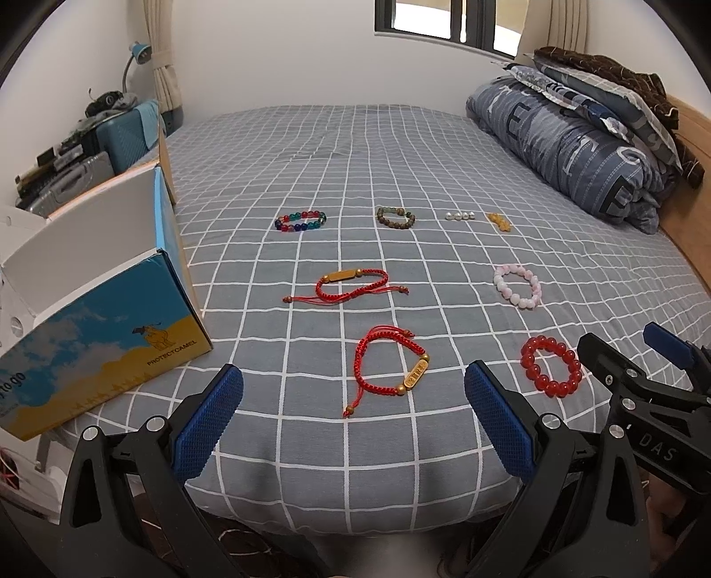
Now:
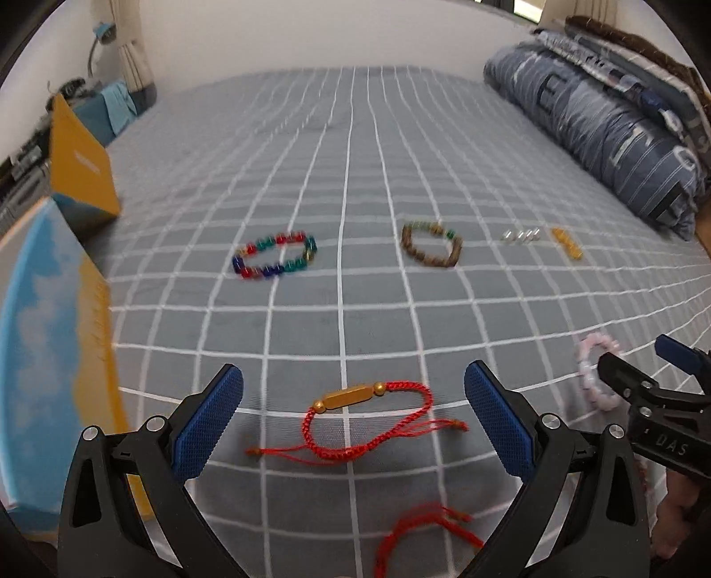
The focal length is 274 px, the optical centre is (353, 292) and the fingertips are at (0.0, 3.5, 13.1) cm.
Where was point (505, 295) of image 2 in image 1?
[441, 241]
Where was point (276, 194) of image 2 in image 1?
[298, 193]
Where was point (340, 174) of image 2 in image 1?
[341, 183]
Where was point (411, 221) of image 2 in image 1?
[384, 207]
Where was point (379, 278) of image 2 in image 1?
[362, 231]
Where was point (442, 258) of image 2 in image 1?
[400, 223]
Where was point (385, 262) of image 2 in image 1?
[366, 225]
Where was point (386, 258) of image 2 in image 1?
[367, 223]
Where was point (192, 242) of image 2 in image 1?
[245, 215]
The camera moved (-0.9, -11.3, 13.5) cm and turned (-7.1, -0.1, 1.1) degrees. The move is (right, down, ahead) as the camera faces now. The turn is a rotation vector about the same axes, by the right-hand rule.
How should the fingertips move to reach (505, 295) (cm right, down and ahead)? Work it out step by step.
In image 1: (441, 241)
Lens distortion: significant, but it mostly cancels in the depth
With the camera's turn undone = (441, 241) rotated by (7.1, 0.1, -1.1) degrees = (443, 203)
Disparity in y = 203 - 295 = -92 px
Pixels from centre = 203 - 292 = -89 px
Depth = (focal length × move down - pixels from centre × move ahead) / disparity = (274 × (-11.3) - (-89) × 13.5) / (-92) = (-3096.2 - (-1201.5)) / (-92) = -1894.7 / (-92) = 20.6 cm
Right of the camera ≈ 12.7 cm
Down from the camera ≈ 0.2 cm
Offset = (right, down, depth) - fingertips = (12.7, 0.2, 20.6) - (0.0, 3.5, 13.1) = (12.7, -3.3, 7.5) cm
Between the fingers? no
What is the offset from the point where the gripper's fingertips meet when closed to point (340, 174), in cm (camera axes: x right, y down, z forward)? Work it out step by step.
In image 1: (341, 183)
Lens distortion: too large to triangulate
Depth ≈ 32.4 cm
Right of the camera ≈ -1.7 cm
Down from the camera ≈ -14.9 cm
Offset = (right, down, depth) - fingertips = (-1.7, -14.9, 32.4) - (0.0, 3.5, 13.1) = (-1.7, -18.4, 19.3) cm
Between the fingers? no
